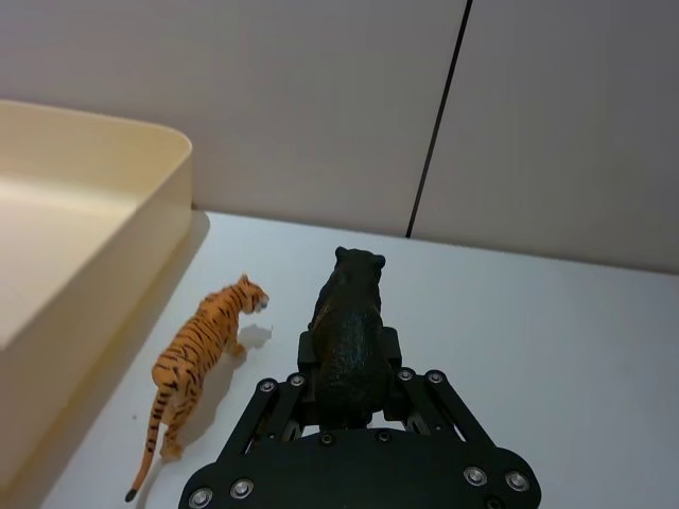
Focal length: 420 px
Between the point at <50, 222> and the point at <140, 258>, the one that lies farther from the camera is the point at <50, 222>.
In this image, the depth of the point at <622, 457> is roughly 260 mm.
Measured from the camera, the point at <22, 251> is 322 mm away.
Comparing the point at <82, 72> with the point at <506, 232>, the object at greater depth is the point at <506, 232>.
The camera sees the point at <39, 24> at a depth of 325 mm.
